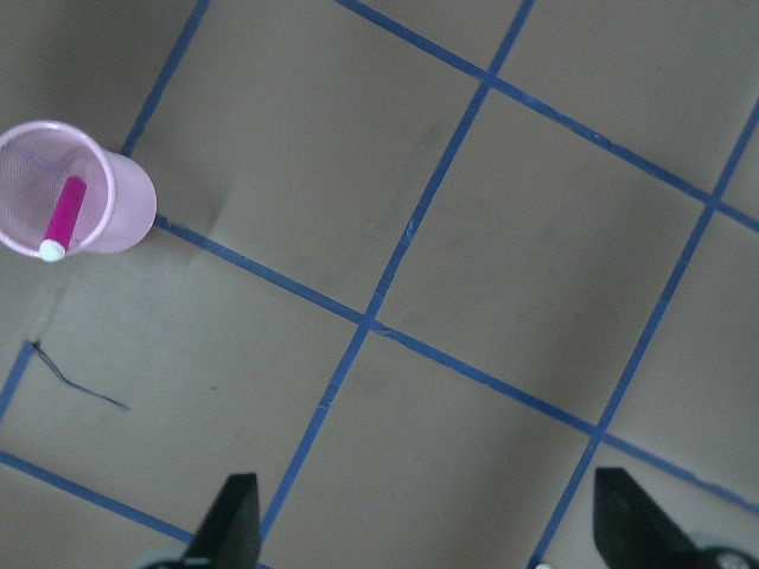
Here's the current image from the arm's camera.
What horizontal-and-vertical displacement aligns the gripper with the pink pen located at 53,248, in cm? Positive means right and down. (-23.0, -5.9)
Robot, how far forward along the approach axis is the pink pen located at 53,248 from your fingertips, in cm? 21.1
